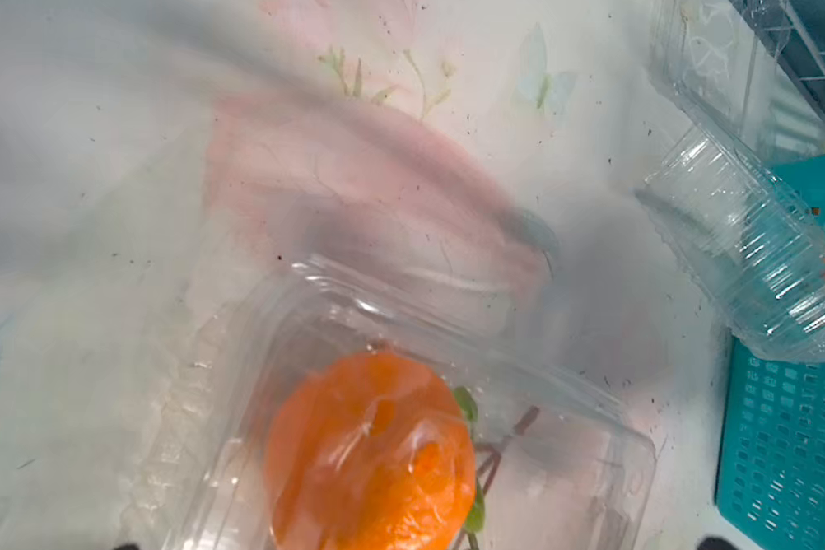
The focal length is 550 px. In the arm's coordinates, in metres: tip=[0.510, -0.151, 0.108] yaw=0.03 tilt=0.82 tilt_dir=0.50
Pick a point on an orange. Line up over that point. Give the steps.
Orange: pixel (368, 462)
Going straight down, the gripper lands at: (203, 387)
Error right in the image ≈ 0.022 m
Error up in the image ≈ -0.011 m
Image right, in the arm's axes = (cos(yaw), sin(yaw)) = (cos(0.03), sin(0.03)) = (1.000, 0.030)
Image up, in the arm's axes = (-sin(yaw), cos(yaw)) = (-0.030, 1.000)
Move = error right × image right + error up × image up = 0.022 × (1.000, 0.030) + (-0.011) × (-0.030, 1.000) = (0.022, -0.010) m
Goal = tip + move = (0.510, -0.151) + (0.022, -0.010) = (0.532, -0.161) m
Length of the move = √(0.022² + (-0.010)²) = 0.024 m
Lined up before moving (within 0.02 m)? 0.024 ≥ 0.02, so no
